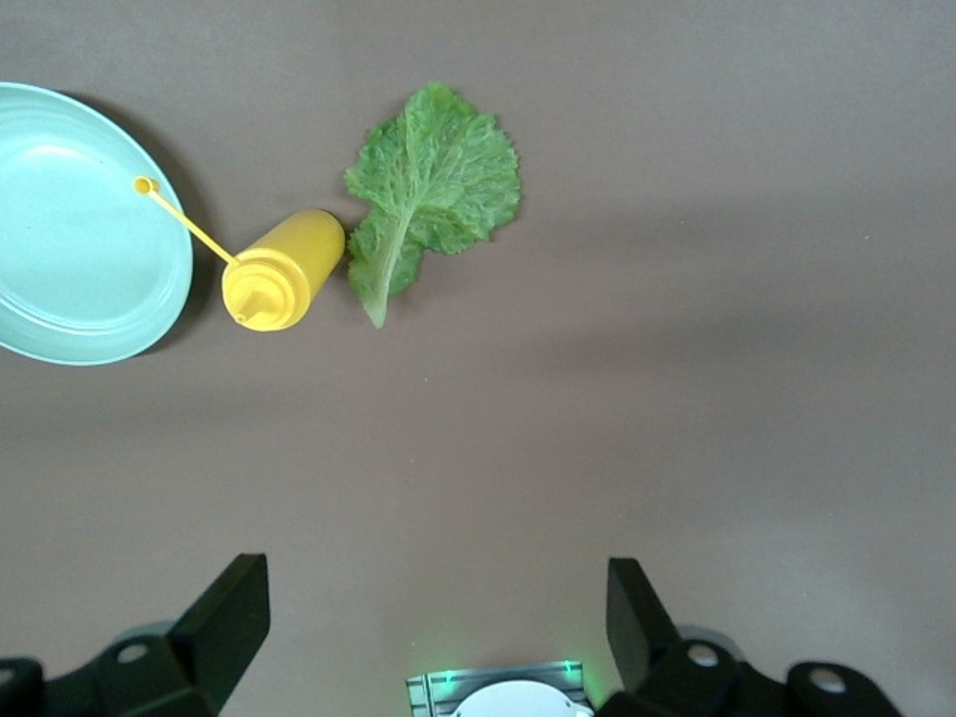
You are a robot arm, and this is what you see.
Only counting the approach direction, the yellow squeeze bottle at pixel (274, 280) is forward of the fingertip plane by fifteen centimetres.
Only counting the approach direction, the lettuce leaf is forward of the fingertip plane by twenty-seven centimetres.
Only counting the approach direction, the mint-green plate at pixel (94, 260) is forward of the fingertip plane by twenty-nine centimetres.
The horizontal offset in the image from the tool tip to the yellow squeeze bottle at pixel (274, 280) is ten centimetres to the left.
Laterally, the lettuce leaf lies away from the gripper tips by two centimetres to the left.
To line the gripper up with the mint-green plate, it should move twenty-eight centimetres to the left and ten centimetres up.
